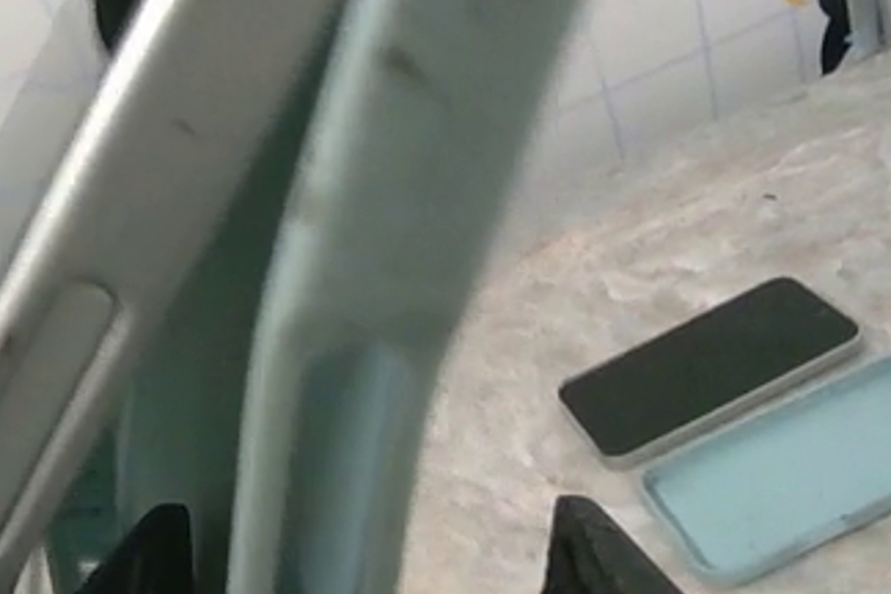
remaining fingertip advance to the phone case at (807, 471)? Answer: About 304 millimetres.
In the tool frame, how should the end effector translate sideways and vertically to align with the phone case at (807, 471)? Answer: Right by 200 millimetres; down by 261 millimetres.
